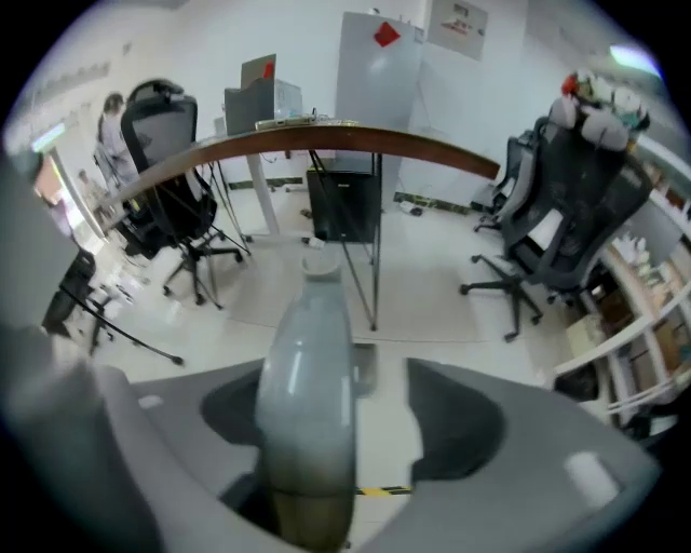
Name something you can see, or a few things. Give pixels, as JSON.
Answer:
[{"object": "pale grey handle", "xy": [307, 399]}]

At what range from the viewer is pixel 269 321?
30.94 inches

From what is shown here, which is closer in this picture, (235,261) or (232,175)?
(235,261)

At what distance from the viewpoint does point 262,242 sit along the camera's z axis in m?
1.171

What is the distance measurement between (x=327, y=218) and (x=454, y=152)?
0.981 metres

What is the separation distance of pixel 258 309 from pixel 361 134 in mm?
904

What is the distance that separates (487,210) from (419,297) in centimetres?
192.3

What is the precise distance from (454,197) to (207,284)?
2436 mm

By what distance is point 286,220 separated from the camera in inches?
53.43

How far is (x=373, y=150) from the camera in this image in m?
0.158

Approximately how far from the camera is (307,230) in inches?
49.93

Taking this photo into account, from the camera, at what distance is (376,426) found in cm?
51.7

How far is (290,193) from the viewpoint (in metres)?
1.725

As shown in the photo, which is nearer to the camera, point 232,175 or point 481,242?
point 481,242

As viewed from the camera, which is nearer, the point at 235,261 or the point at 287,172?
the point at 235,261

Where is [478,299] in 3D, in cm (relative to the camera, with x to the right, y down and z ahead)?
(88.0, 14.6, 90.4)

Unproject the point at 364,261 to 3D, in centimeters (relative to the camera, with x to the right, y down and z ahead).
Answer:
(12.0, -10.5, 107.5)

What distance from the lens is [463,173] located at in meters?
1.318
